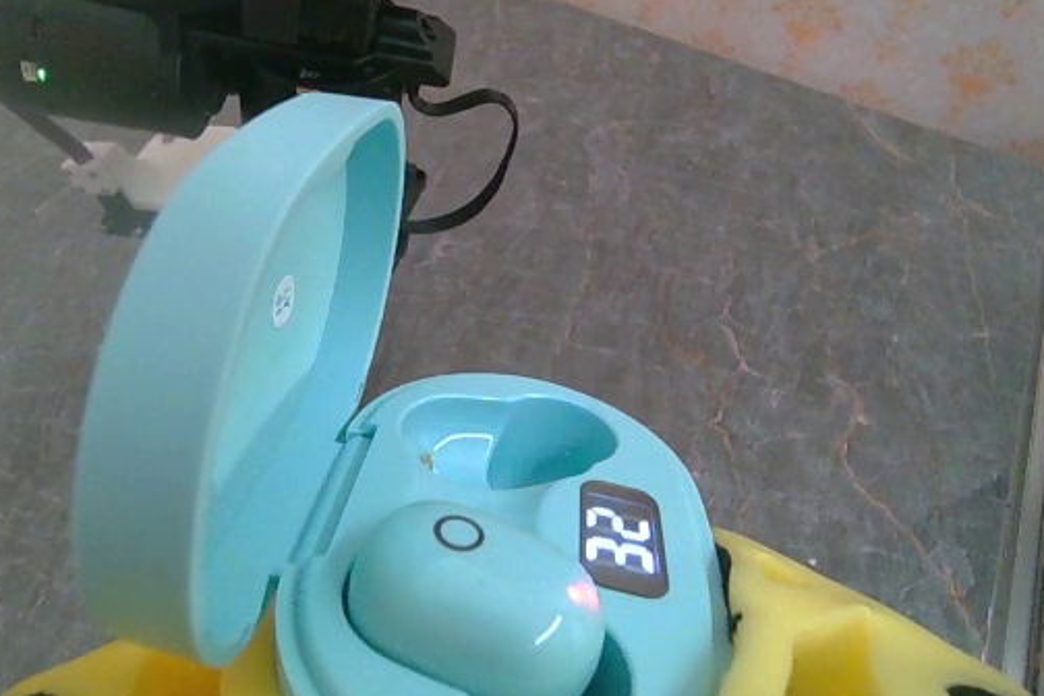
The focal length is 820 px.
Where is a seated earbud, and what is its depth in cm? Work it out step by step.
Location: (460, 597)
Edges: (365, 538), (591, 674)
Span in the image = √((591 - 365)² + (674 - 538)²) = 264 px
Actual span ≈ 2.0 cm
Depth = focal length · actual span / span in the image = 820 · 2.0 / 264 = 6.2 cm
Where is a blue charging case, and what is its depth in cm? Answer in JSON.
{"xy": [239, 473], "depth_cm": 7.7}
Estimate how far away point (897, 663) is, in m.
0.065
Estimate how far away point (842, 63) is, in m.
0.704
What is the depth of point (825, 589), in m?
0.077
